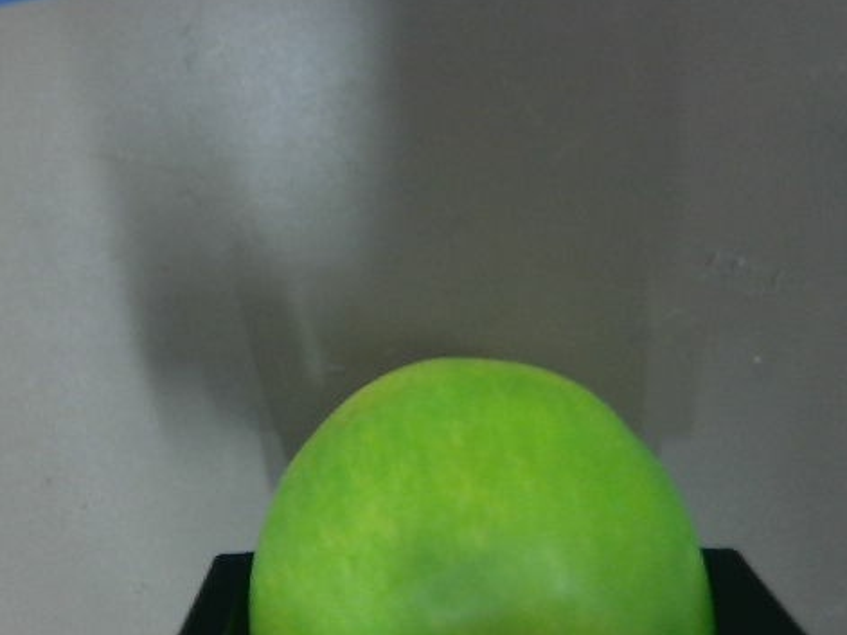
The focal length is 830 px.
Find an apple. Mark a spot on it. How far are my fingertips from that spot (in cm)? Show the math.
Where the fingertips would meet: pixel (472, 579), depth ≈ 16.0 cm
Apple: pixel (477, 542), depth ≈ 11.9 cm
Ahead = object depth − fingertip depth = 11.9 − 16.0 = -4.1 cm
Right of the fingertips ≈ -0.2 cm
Down from the fingertips ≈ -2.0 cm
Straight-line distance = √(ahead² + right² + down²) = √((-4.1)² + (-0.2)² + (-2.0)²) = 4.6 cm
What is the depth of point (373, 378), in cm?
16.8
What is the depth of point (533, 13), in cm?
14.2
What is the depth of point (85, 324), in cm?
16.5
